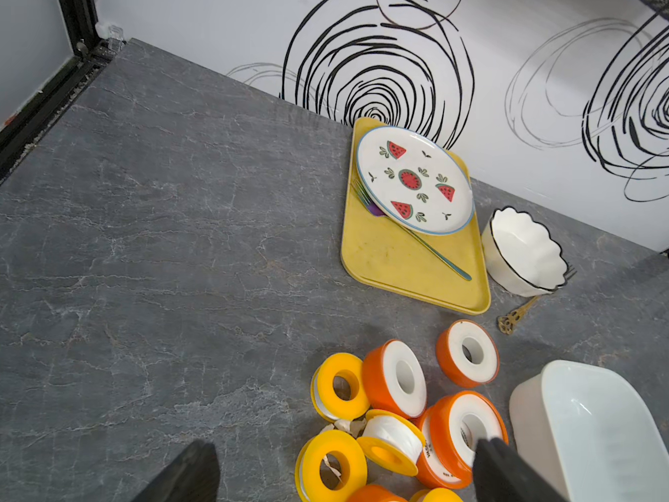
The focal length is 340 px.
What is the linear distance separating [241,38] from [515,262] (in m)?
0.525

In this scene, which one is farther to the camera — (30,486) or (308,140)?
(308,140)

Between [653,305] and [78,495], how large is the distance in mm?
871

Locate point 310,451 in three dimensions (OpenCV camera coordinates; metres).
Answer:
(-0.019, 0.157, 0.278)

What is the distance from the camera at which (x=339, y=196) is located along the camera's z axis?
1.564ft

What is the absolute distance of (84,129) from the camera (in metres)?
0.396

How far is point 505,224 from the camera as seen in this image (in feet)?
1.759

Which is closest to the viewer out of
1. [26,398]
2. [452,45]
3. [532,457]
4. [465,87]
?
[26,398]

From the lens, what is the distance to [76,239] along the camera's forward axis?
1.081 ft

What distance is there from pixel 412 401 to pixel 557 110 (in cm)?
51.6

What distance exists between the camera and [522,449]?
35.6 cm

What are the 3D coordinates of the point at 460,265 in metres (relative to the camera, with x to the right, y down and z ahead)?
(0.185, 0.021, 0.484)

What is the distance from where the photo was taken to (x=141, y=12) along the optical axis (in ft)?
1.624

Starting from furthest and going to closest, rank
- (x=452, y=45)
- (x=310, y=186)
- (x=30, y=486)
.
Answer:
(x=452, y=45) > (x=310, y=186) > (x=30, y=486)

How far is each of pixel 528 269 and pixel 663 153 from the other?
0.348 metres

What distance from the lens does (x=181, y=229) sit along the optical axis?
0.371 m

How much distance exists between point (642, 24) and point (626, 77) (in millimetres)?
68

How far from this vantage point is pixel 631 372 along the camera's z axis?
0.494m

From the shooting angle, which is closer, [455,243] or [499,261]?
[499,261]

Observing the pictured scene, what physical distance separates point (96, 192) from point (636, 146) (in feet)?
2.699

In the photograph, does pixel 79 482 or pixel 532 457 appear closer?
pixel 79 482

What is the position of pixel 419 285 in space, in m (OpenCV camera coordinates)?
(0.113, 0.044, 0.440)

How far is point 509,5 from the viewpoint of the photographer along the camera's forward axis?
45.7 centimetres
